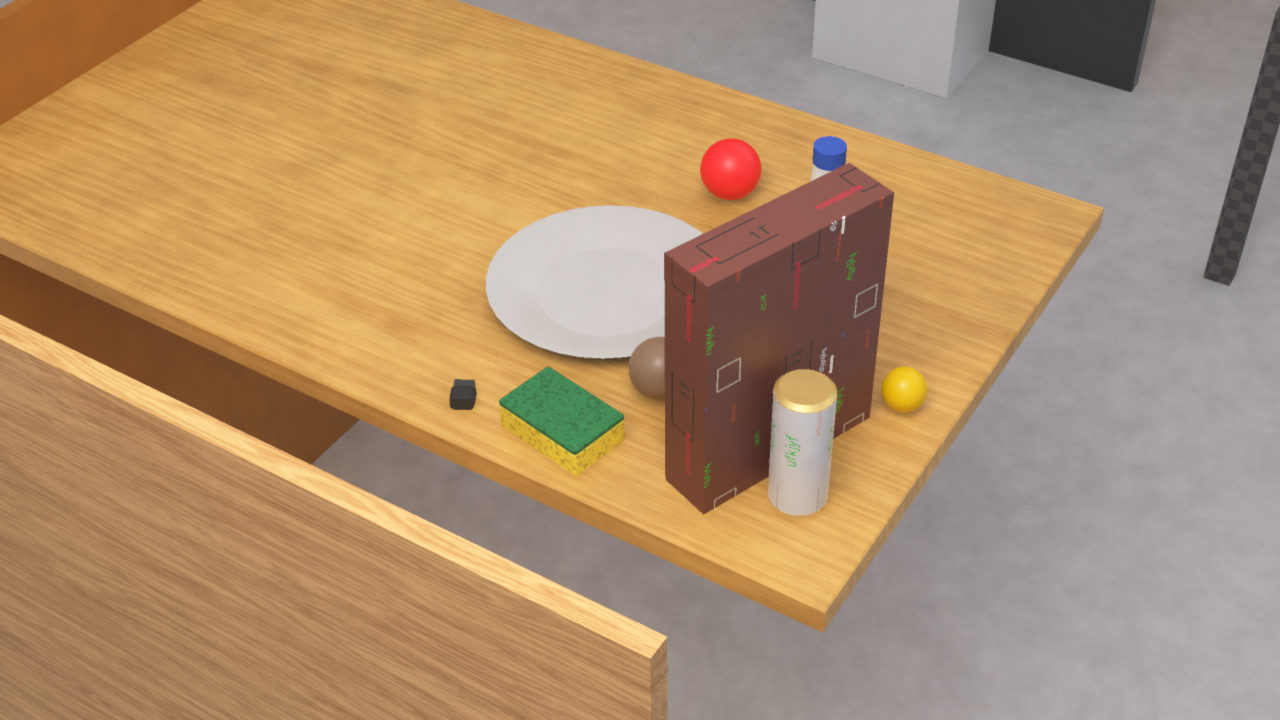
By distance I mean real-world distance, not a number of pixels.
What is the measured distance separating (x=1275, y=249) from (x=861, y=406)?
1.915 metres

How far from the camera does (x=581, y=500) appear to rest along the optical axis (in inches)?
58.03

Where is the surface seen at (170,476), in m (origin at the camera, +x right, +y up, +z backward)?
(-0.350, -0.087, -1.229)

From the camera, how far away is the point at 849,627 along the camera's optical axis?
8.112 ft

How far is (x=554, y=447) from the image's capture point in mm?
1492

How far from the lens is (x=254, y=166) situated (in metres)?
1.865

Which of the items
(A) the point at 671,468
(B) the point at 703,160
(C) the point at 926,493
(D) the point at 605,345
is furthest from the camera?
(C) the point at 926,493

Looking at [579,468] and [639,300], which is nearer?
[579,468]

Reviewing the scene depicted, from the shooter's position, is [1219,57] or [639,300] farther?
[1219,57]

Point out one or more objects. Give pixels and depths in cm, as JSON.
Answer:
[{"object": "box", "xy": [770, 325], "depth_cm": 136.4}]

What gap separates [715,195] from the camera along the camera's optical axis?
1787 mm

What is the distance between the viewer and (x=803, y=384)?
1384mm

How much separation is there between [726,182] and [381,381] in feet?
1.429

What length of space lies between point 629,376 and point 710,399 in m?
0.198

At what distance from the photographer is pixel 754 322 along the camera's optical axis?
134.8 centimetres

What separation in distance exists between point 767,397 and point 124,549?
55.0cm

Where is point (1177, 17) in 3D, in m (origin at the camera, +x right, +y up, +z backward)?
(1.230, 0.784, -3.778)

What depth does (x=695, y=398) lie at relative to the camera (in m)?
1.377
